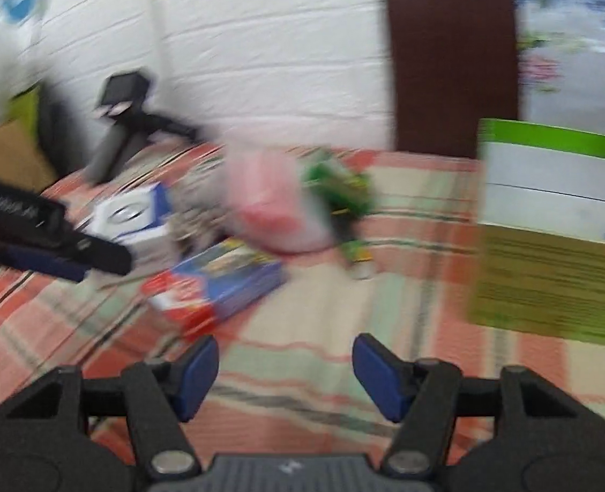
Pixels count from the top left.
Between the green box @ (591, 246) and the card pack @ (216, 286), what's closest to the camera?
the green box

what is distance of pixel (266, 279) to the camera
261 mm

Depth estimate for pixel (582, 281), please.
166 mm

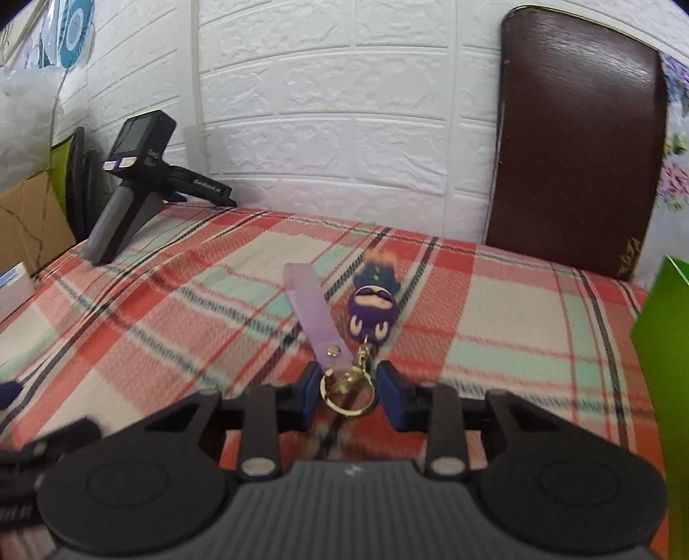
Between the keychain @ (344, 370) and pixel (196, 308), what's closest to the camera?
the keychain @ (344, 370)

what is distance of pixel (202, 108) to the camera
335 mm

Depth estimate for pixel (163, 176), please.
289 mm

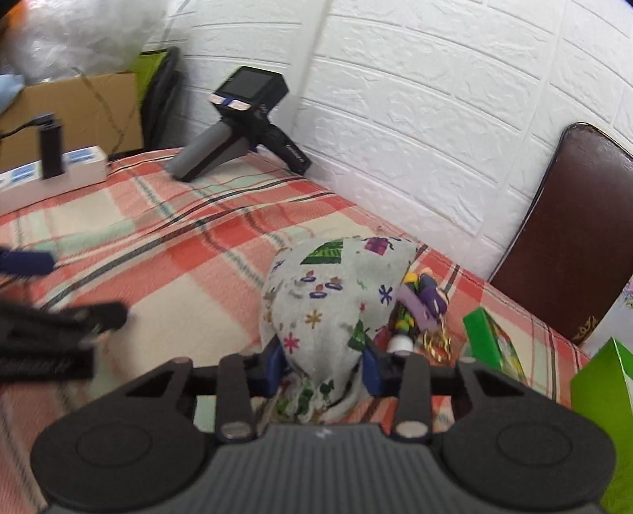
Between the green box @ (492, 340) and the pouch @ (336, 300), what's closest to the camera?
the pouch

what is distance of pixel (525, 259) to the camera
299 mm

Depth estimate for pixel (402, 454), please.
46 mm

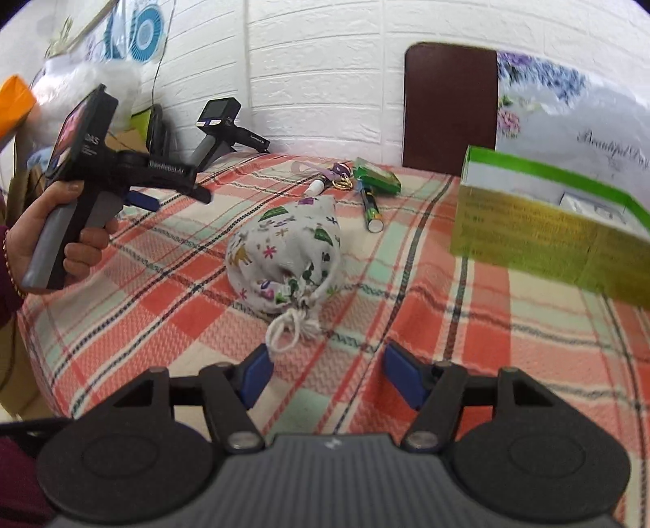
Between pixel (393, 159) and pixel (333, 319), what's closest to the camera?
pixel (333, 319)

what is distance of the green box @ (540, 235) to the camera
205 mm

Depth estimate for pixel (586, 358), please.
146 mm

